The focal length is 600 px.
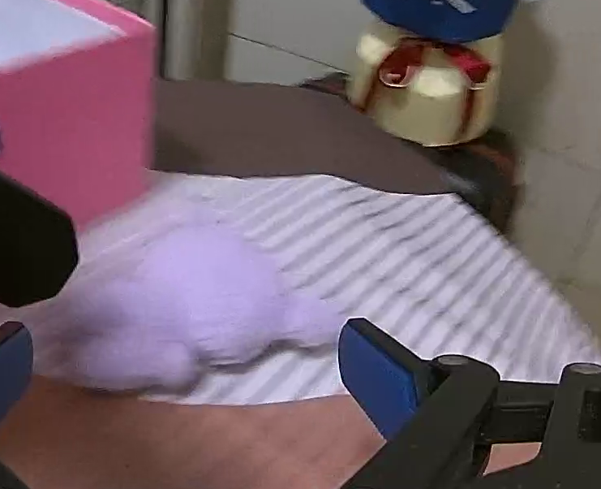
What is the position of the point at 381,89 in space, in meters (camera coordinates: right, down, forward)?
(0.102, -0.183, 0.713)

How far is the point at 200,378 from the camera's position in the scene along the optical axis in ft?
0.835

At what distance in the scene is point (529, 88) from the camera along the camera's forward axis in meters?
0.828

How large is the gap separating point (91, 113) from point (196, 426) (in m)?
0.157

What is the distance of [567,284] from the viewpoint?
0.944 meters

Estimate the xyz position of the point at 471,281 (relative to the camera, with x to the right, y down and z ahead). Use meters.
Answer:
(0.108, 0.024, 0.370)

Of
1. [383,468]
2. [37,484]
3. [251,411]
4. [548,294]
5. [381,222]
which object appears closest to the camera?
[383,468]

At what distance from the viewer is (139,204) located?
1.115 ft

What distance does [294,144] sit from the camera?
1.423ft

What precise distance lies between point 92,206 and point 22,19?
15.2 centimetres

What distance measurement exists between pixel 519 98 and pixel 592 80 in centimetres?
11.8

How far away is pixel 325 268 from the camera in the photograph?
0.322 meters

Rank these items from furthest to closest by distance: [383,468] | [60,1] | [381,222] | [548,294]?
[548,294] > [381,222] > [60,1] > [383,468]

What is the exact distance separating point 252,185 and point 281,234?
48mm

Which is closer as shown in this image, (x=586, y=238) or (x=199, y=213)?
(x=199, y=213)

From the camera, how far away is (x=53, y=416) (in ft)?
0.727

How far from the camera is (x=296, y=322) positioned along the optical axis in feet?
0.840

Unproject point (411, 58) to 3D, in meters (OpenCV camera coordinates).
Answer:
(0.137, -0.214, 0.686)

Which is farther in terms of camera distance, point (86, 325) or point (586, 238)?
point (586, 238)

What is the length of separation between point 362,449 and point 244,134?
0.257 m

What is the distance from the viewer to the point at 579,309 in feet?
3.131

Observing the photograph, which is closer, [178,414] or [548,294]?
[178,414]

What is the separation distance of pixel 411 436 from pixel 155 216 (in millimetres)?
277
